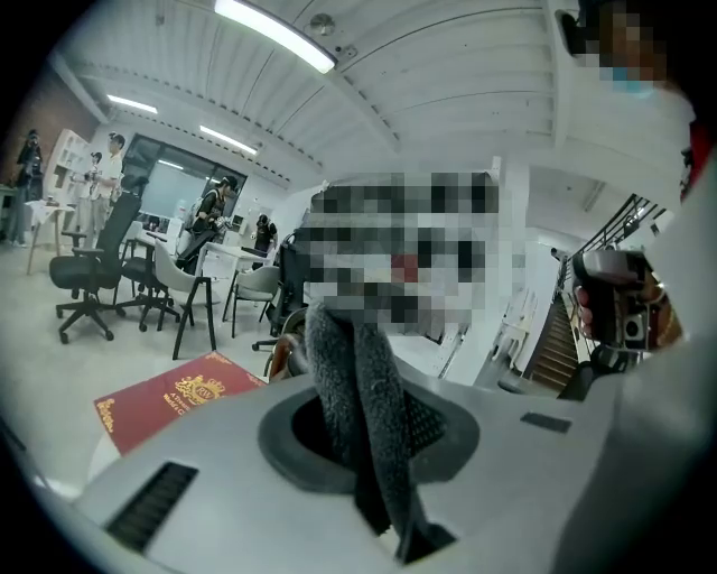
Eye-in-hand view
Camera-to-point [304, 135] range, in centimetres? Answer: approximately 223 cm
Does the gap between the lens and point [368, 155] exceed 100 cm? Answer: yes
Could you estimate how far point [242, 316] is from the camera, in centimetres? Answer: approximately 187 cm
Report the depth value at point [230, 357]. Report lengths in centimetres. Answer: approximately 114 cm
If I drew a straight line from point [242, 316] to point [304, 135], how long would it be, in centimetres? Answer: approximately 303 cm
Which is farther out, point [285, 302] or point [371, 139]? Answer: point [371, 139]
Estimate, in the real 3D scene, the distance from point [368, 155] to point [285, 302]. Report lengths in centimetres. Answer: approximately 268 cm
